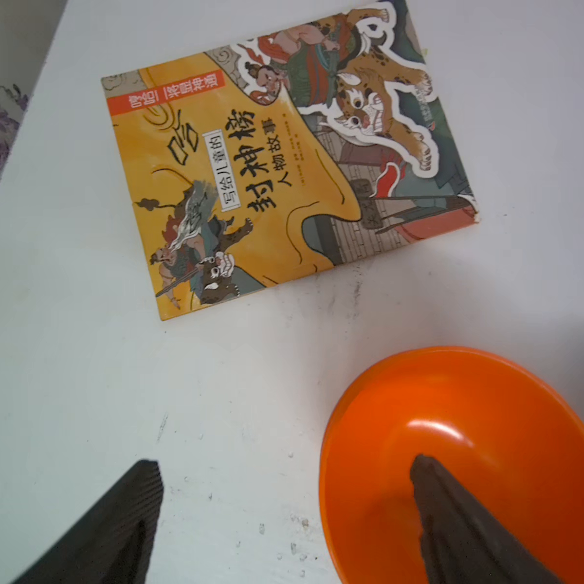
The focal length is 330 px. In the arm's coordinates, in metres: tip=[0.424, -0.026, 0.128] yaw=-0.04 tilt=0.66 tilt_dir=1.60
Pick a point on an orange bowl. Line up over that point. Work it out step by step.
Orange bowl: at (453, 404)
Going straight down, the gripper lands at: (297, 407)
Gap right in the image ~ 0.082 m
Gap up in the image ~ 0.008 m
Image right, in the arm's axes = (cos(yaw), sin(yaw)) = (cos(-0.04), sin(-0.04)) = (0.999, -0.040)
Image up, in the arm's axes = (-sin(yaw), cos(yaw)) = (0.040, 0.999)
Move = gap right * image right + gap up * image up = 0.082 * (0.999, -0.040) + 0.008 * (0.040, 0.999) = (0.082, 0.005) m
Goal = tip + move = (0.424, -0.026) + (0.082, 0.005) = (0.506, -0.021) m
Length of the move = sqrt(0.082**2 + 0.005**2) = 0.082 m
Lined up before moving (within 0.02 m)? 0.082 >= 0.02, so no
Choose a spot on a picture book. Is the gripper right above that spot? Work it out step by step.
Picture book: at (291, 161)
Going straight down, the gripper lands at: (297, 407)
Gap right in the image ~ -0.002 m
Gap up in the image ~ 0.160 m
Image right, in the arm's axes = (cos(yaw), sin(yaw)) = (cos(-0.04), sin(-0.04)) = (0.999, -0.040)
Image up, in the arm's axes = (-sin(yaw), cos(yaw)) = (0.040, 0.999)
Move = gap right * image right + gap up * image up = -0.002 * (0.999, -0.040) + 0.160 * (0.040, 0.999) = (0.004, 0.160) m
Goal = tip + move = (0.424, -0.026) + (0.004, 0.160) = (0.428, 0.134) m
Length of the move = sqrt(0.004**2 + 0.160**2) = 0.160 m
Lined up (within 0.02 m)? 0.160 >= 0.02, so no
